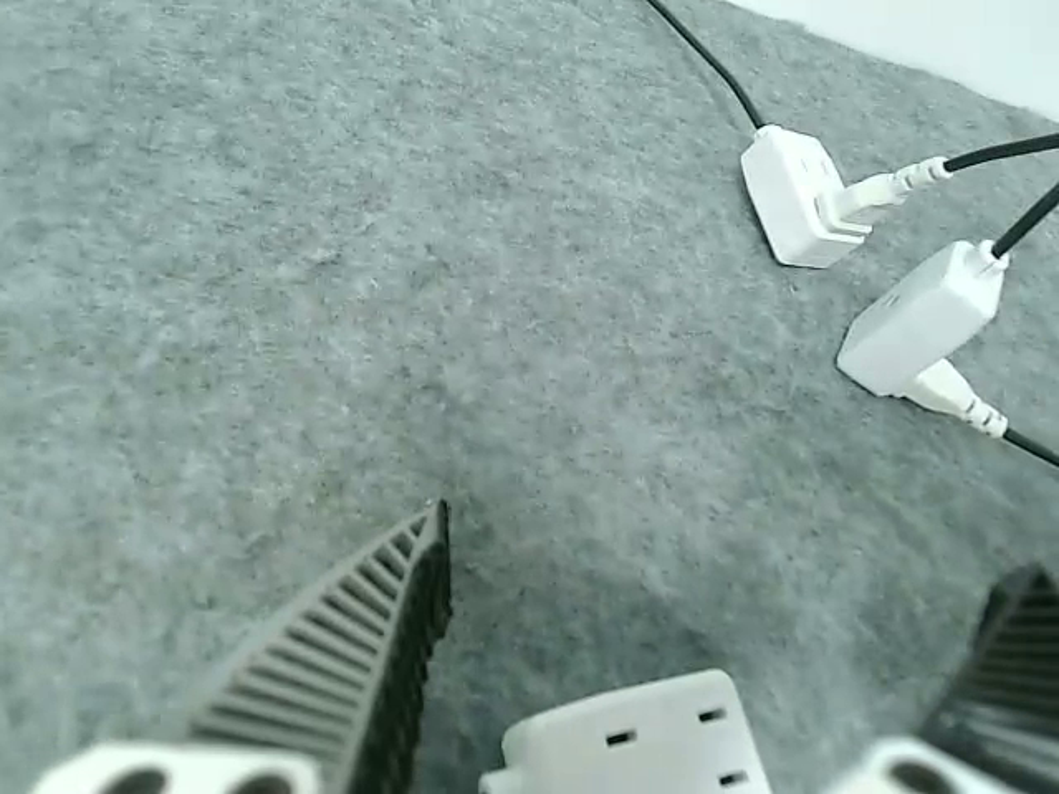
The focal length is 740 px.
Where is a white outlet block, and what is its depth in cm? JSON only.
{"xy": [639, 745], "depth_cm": 14.7}
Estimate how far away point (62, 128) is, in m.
0.199
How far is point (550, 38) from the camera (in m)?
0.307
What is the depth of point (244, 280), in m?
0.194
